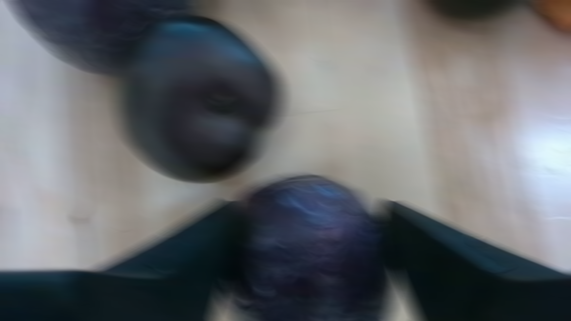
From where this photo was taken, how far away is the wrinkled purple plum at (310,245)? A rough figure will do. 8 centimeters
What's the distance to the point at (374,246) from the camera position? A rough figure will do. 9 centimeters
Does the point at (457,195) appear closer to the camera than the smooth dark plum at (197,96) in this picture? no
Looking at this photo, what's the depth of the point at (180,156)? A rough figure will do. 9 centimeters
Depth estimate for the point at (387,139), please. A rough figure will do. 13 centimeters
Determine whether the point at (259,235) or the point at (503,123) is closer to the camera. the point at (259,235)
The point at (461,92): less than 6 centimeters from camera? no
